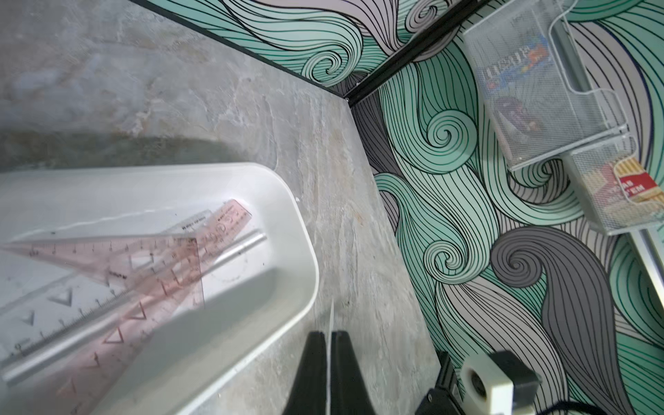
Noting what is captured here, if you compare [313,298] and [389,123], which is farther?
[389,123]

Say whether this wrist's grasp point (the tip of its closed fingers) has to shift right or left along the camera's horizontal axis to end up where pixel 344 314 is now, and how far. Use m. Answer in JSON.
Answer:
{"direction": "right", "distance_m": 0.029}

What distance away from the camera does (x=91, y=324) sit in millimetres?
175

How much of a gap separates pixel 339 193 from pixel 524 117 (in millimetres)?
360

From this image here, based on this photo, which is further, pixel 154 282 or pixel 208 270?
pixel 208 270

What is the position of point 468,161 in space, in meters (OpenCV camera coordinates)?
(0.339, -0.112, 0.561)

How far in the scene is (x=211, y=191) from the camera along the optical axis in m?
0.262

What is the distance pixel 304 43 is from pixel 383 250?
0.450 meters

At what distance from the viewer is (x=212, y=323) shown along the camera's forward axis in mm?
236

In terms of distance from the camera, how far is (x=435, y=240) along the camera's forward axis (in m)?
0.628

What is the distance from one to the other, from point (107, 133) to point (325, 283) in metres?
0.313

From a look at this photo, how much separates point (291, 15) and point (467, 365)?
20.87 inches

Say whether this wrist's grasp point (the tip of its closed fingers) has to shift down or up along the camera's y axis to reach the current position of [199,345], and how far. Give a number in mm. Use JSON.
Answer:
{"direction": "down", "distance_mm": 69}

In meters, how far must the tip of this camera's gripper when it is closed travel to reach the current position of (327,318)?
0.280

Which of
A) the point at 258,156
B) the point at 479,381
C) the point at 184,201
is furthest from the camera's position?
the point at 258,156

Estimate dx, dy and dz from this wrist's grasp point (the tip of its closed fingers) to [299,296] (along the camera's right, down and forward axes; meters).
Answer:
(-0.032, 0.041, 0.172)

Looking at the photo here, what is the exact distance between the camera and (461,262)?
1.969 ft

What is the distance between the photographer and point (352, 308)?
40.5cm

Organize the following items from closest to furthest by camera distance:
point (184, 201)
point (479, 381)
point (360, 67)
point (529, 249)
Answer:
point (479, 381) → point (184, 201) → point (529, 249) → point (360, 67)

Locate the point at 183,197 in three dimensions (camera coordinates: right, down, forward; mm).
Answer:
(-150, -14, 243)

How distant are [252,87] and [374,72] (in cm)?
38.9

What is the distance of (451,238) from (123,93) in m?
0.672

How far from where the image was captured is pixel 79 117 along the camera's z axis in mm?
208

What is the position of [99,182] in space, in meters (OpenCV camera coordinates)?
(-0.155, -0.019, 0.158)

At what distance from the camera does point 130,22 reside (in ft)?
0.885

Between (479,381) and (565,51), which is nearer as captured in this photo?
(479,381)

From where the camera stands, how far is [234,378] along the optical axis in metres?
0.237
